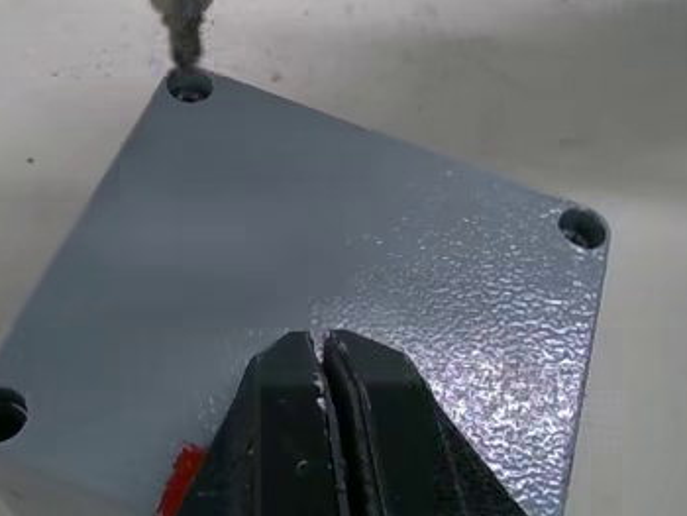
(1) I'd like to know which is nearer the camera: the surface at (517, 42) or the grey lid at (344, 218).
Solution: grey lid at (344, 218)
(2) Along the viewing direction, how far away is the surface at (140, 399)? In cm, please. Number only.
Solution: 9.9
(3) Tell me how far into the scene the surface at (234, 303) sits, measured from the camera. In cm, please. Number only.
Solution: 10.8
(4) I want the one farther from the camera, the surface at (523, 206) or the surface at (301, 310).
Solution: surface at (523, 206)
(5) How far is the surface at (118, 342) from where the picture was taken? In cm, please. Number only.
Solution: 10.2
